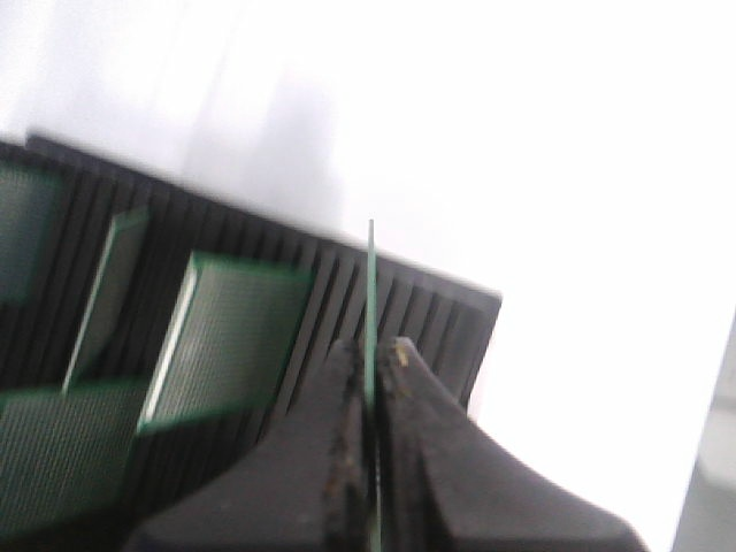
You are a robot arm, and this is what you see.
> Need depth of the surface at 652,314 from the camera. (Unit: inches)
11.0 in.
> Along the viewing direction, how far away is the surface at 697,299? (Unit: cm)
27.9 cm.
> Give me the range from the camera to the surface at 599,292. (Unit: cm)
28.3 cm.
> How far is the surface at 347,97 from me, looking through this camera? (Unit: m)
0.304 m.
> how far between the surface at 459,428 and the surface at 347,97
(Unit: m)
0.250 m.
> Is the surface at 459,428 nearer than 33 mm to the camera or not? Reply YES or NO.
NO.
